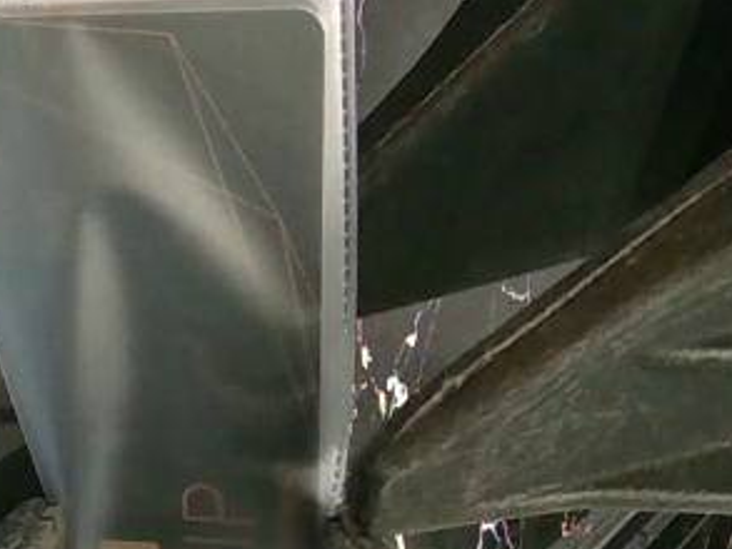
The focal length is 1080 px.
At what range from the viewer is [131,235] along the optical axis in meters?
0.129

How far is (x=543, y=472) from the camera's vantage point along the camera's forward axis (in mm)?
128

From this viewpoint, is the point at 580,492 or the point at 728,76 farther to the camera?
the point at 728,76

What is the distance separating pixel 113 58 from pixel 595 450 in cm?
7.2

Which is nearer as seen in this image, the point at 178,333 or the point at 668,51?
the point at 178,333

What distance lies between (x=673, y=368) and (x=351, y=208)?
0.131ft

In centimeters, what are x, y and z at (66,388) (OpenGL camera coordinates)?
(-3.9, -1.5, -13.7)

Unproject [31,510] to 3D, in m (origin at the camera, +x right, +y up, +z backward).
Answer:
(-0.043, -0.030, -0.131)

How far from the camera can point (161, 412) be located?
13.7cm

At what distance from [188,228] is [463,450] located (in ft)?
0.135

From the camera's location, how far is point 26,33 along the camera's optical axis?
122 mm

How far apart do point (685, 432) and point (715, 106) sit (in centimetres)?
5.7

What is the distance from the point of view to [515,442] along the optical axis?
0.122 metres

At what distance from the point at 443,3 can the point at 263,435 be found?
0.417ft

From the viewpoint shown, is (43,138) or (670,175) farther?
(670,175)

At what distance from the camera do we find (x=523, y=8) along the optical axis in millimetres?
144

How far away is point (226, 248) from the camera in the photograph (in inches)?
5.08

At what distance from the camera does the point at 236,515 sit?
0.141m

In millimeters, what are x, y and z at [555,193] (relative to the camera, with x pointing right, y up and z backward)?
(26, 11, -164)

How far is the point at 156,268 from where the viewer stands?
130mm

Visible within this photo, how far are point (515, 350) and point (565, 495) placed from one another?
0.024m
